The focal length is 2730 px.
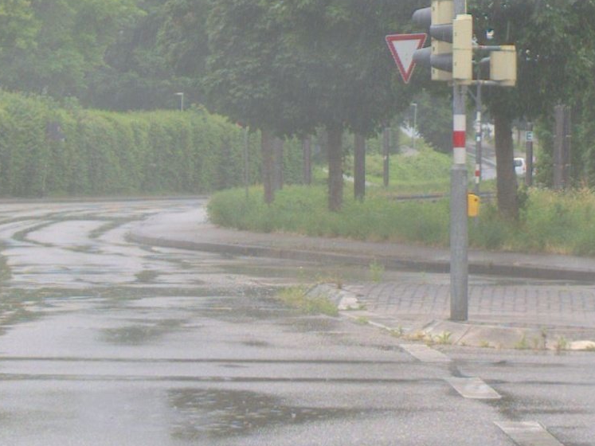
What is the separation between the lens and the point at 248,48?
54319 mm

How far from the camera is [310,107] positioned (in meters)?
53.5

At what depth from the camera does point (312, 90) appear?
53567mm

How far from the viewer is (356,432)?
1481 centimetres

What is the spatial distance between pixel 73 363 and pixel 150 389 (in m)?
1.94

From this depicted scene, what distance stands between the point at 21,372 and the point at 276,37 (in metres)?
35.1

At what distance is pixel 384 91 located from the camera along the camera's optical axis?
53.5m

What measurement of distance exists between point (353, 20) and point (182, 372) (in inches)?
950

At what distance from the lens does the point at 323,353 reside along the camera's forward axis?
67.3 ft

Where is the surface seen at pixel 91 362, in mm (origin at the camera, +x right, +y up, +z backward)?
(-1452, -984, -19266)

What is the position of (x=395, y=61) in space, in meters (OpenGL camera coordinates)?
(1.56, 2.55, -43.55)

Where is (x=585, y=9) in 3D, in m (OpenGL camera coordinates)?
(4.47, 3.29, -42.49)

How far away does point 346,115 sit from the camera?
5424 centimetres

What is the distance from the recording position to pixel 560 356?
69.3 feet

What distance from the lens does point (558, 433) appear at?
1489 cm
